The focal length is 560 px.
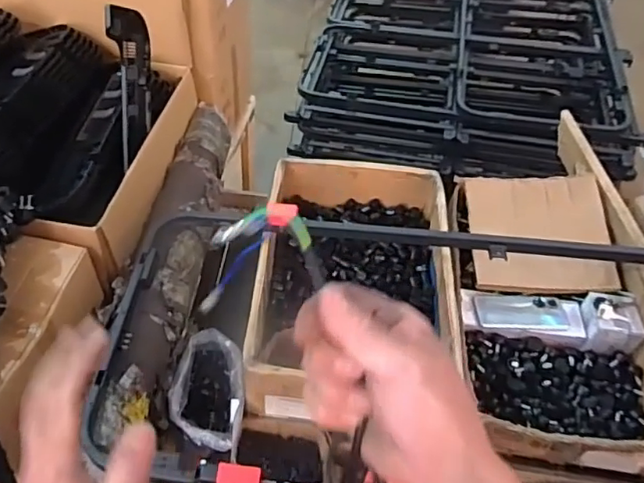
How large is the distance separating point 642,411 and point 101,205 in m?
1.020

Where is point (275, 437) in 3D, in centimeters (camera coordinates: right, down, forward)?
(-8.8, 34.1, 96.9)

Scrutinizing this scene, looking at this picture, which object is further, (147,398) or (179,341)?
(179,341)

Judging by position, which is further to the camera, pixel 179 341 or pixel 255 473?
pixel 179 341

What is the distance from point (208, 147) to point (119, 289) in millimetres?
437

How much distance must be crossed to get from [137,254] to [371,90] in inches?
62.45

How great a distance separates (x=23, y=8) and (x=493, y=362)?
1.262 meters

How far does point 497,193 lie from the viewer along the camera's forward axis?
1235 millimetres

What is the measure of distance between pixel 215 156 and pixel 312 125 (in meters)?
0.717

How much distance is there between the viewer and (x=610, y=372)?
107.6cm

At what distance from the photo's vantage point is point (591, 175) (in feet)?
4.075

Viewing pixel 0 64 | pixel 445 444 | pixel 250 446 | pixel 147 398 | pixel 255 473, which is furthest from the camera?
pixel 0 64

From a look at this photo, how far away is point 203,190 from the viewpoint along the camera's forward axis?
1125mm

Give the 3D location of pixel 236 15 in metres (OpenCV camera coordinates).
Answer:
(-0.224, -0.568, 1.380)

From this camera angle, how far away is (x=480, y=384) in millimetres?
1038

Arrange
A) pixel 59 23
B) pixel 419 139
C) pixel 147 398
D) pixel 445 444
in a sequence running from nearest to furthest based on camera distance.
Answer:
pixel 445 444 < pixel 147 398 < pixel 59 23 < pixel 419 139

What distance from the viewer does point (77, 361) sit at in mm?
358

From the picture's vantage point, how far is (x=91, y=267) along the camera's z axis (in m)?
0.940

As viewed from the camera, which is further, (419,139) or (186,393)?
(419,139)

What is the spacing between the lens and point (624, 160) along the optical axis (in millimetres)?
1747

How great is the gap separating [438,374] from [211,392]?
0.759 meters

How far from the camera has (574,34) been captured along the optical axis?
2.509 meters

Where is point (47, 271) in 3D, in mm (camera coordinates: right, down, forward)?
(-464, 50, 880)
